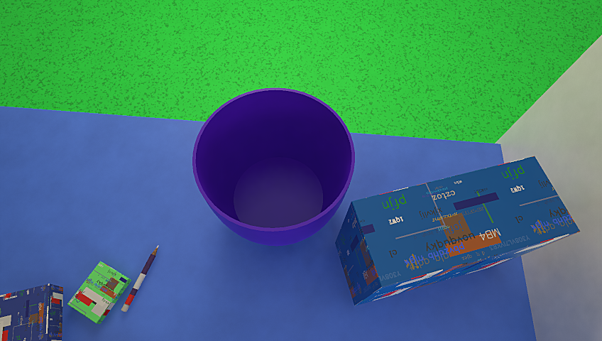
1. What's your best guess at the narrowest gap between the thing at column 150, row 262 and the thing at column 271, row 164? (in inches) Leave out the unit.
5
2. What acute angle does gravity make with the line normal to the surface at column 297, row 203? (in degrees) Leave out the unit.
0
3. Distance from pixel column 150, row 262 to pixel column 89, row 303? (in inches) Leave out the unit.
4
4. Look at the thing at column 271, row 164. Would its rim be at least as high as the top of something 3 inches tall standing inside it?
Yes
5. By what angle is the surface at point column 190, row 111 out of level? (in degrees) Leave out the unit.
0
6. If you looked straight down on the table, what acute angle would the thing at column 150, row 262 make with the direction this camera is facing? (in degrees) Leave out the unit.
17
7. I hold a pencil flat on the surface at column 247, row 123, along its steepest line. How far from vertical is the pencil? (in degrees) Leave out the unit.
6
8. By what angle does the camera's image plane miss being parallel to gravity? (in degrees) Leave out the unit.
64
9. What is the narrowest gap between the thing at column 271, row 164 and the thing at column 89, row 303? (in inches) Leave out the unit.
7
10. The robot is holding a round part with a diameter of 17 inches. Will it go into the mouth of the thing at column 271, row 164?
No
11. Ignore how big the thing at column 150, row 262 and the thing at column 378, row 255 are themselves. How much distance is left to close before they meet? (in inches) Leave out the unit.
11
